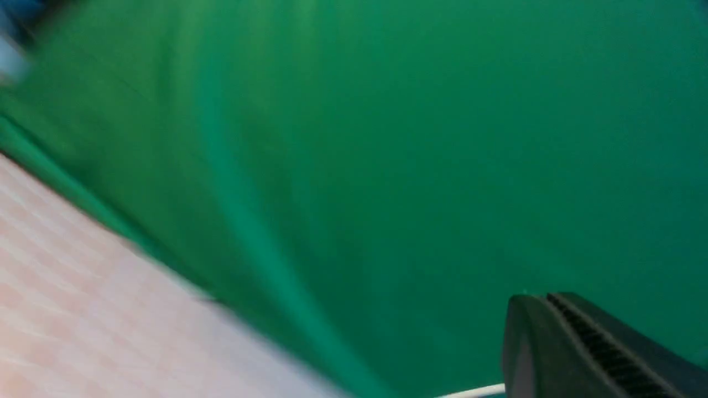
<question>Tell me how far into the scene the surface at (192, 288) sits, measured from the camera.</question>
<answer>57.6 centimeters</answer>
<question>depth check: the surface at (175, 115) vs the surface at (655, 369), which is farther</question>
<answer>the surface at (175, 115)</answer>
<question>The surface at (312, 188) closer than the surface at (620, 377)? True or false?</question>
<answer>false</answer>
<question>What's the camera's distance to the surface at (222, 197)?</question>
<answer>54.9 centimeters</answer>
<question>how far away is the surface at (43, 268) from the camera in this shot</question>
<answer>44.7 centimeters</answer>
